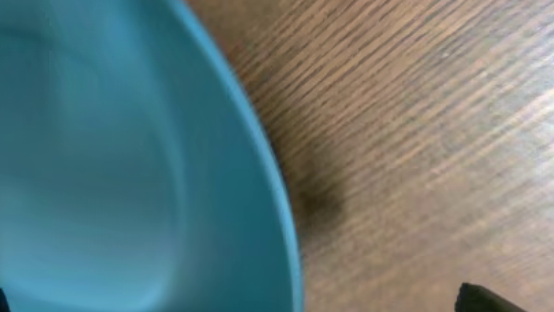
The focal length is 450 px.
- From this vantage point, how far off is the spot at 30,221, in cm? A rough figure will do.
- About 15cm.
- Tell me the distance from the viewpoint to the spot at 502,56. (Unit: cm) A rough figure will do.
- About 12cm from the camera.
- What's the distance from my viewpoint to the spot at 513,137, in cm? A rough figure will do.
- Estimated at 12cm.
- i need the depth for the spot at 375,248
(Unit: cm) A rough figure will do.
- Estimated at 14cm.
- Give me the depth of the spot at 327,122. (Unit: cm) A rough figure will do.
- I'd estimate 13cm.
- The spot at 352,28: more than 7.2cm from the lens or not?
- Yes.
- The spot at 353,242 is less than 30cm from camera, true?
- Yes.
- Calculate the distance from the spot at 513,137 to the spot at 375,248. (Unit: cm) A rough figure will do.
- Roughly 5cm.
